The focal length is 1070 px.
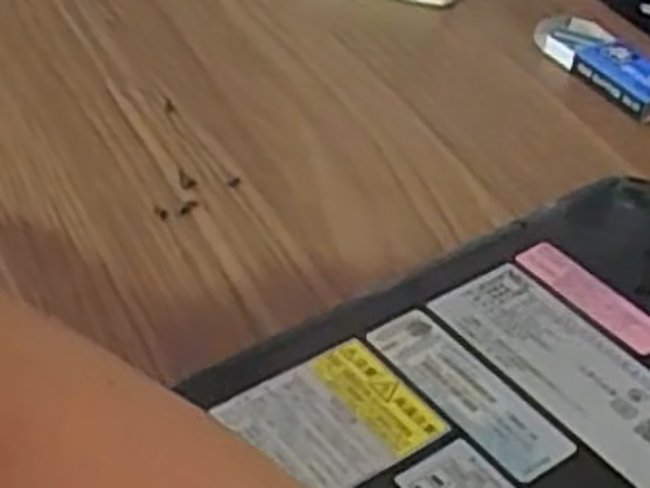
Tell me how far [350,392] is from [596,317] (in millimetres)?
90

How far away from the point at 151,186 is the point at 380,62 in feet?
0.513

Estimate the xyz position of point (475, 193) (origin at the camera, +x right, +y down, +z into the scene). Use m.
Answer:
(0.065, -0.021, 0.465)

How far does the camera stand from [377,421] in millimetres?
306

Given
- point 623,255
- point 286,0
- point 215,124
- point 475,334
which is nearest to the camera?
point 475,334

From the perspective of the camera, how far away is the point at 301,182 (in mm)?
462

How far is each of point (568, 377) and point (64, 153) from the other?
250 mm

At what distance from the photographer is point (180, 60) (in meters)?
0.526

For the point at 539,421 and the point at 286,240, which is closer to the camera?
the point at 539,421

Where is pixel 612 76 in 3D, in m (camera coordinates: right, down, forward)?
(0.138, -0.080, 0.524)

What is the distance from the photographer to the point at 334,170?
47.2 cm

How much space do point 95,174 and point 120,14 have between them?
5.61 inches

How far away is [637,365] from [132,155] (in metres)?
0.238

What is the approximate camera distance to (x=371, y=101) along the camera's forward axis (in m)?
0.520

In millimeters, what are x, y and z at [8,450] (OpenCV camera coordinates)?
(-60, 39, 200)

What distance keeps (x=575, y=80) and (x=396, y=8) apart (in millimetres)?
112

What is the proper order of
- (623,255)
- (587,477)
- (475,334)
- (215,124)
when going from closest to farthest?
(587,477), (475,334), (623,255), (215,124)

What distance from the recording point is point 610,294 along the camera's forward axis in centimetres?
35.7

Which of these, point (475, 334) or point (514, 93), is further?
point (514, 93)

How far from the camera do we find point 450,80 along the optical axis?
21.33 inches

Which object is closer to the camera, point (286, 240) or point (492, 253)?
point (492, 253)

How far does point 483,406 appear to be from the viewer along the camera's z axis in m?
0.315

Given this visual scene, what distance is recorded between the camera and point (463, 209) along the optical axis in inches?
17.93
